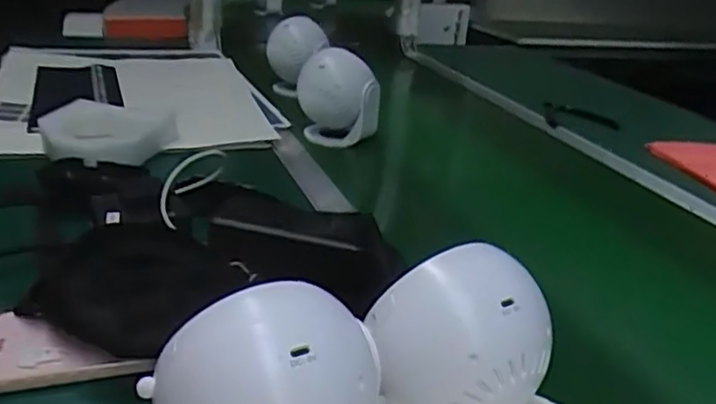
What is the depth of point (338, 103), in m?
0.841
